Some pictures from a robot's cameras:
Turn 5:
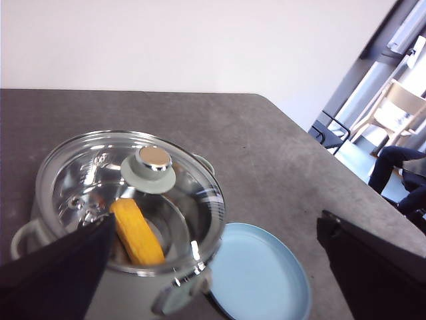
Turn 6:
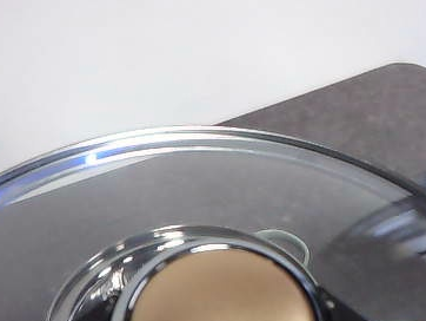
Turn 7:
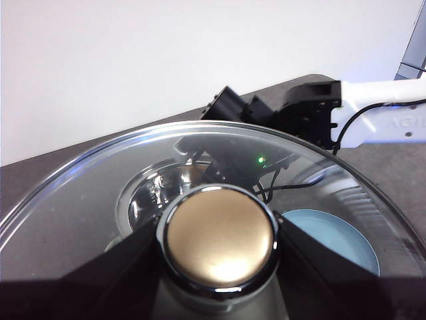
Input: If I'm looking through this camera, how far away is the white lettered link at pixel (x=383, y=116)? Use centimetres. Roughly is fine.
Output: 35
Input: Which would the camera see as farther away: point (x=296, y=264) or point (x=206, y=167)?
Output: point (x=206, y=167)
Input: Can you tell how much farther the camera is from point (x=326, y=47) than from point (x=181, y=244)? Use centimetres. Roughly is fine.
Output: 107
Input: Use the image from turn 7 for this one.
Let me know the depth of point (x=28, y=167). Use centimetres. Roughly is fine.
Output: 77
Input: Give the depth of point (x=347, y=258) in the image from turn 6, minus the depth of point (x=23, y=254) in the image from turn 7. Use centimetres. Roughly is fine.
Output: 4
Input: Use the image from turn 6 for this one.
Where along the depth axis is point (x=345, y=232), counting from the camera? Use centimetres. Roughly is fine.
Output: 19
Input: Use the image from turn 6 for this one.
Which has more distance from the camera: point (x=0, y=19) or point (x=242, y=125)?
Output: point (x=242, y=125)
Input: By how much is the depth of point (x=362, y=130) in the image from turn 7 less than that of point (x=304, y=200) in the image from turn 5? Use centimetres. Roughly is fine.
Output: 41
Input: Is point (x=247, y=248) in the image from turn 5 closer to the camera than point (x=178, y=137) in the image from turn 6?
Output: Nope.
